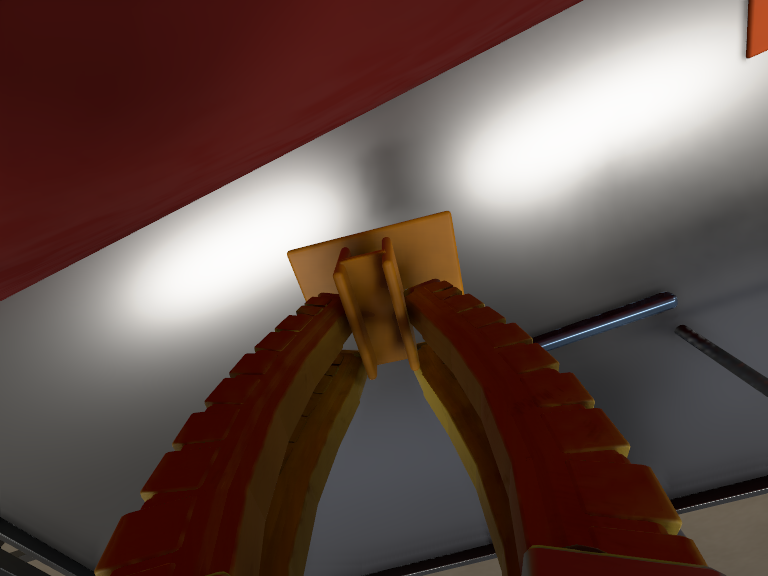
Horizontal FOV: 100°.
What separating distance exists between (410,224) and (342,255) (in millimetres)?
39

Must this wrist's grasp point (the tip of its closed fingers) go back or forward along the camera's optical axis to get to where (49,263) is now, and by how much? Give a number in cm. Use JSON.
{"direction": "forward", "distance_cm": 2.9}

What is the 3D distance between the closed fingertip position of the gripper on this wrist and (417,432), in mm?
298

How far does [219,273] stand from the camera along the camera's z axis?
11.77 inches

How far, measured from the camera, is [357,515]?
47.1 centimetres

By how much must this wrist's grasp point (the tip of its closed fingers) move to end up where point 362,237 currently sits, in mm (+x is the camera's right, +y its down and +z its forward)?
(-10, -45, 5)

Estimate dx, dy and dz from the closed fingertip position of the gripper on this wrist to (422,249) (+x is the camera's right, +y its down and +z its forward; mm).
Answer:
(18, -39, 8)

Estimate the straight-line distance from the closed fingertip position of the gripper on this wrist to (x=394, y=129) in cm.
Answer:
17.6

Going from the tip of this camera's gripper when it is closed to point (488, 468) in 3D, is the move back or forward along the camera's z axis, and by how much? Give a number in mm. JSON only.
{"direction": "back", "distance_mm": 52}

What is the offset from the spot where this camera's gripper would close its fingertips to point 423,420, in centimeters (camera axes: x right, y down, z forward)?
(4.7, 13.7, 24.2)

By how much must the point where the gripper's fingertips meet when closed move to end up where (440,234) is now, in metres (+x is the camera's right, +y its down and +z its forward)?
(0.026, -0.046, 0.005)

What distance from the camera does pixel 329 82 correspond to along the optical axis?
0.246 feet

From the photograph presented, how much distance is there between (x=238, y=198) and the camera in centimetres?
26.9

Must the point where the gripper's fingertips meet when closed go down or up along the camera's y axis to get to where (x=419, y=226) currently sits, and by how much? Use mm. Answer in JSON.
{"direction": "up", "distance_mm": 49}

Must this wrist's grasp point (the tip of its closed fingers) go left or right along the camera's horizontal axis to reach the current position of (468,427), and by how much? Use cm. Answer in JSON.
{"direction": "right", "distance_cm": 2.7}

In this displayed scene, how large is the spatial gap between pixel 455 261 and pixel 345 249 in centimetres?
5.5

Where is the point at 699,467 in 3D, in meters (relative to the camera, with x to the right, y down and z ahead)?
(0.424, 0.241, 0.434)

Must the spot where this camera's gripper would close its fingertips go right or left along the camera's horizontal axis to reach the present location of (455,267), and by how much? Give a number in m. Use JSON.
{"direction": "right", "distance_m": 0.034}

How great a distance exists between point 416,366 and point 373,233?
0.06 meters

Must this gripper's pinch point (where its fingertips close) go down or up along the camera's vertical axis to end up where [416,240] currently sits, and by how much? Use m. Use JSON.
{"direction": "up", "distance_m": 0.043}
